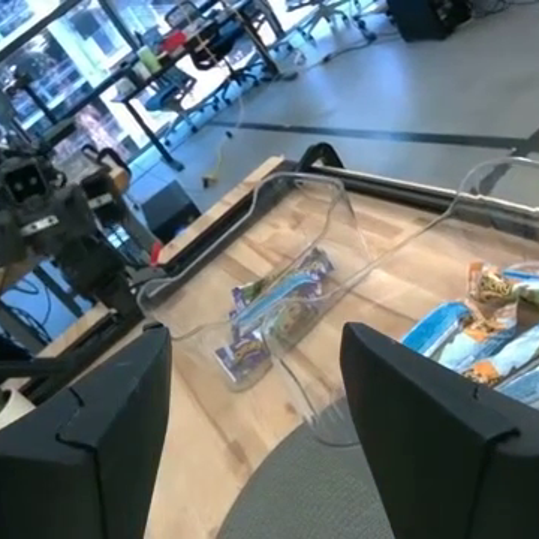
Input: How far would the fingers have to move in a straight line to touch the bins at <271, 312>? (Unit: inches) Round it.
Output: 18 in.
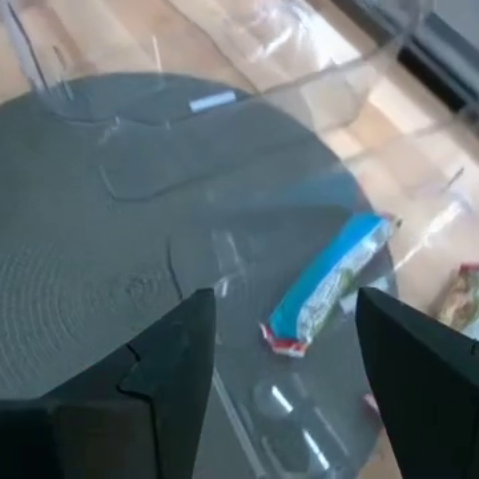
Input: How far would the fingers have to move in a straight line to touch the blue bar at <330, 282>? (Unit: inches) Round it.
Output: 7 in.
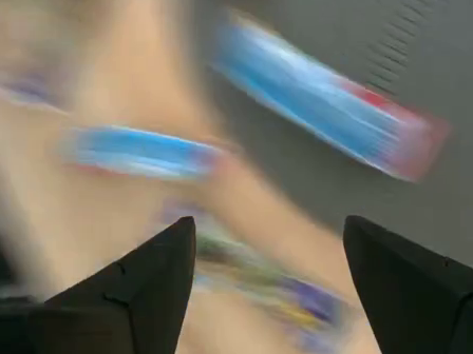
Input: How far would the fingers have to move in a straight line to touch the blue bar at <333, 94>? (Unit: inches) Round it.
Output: 5 in.
